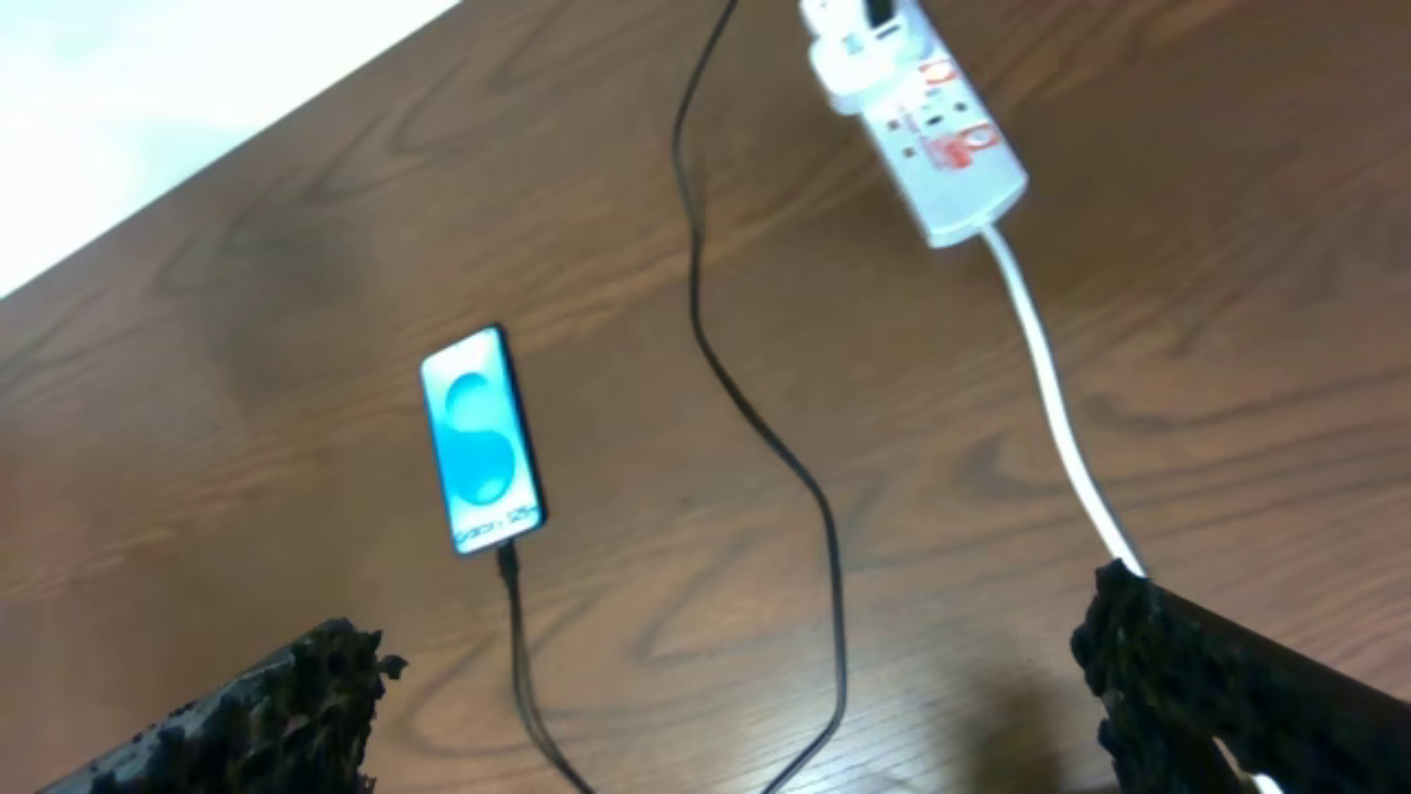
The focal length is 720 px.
The camera sees the white adapter near x=889, y=73 at a depth of 43.2 centimetres.
In the real world, the longest dimension of the phone near x=468, y=373 is about 15.5 centimetres.
Measured from the camera, the phone near x=468, y=373 is 53.4 centimetres away.
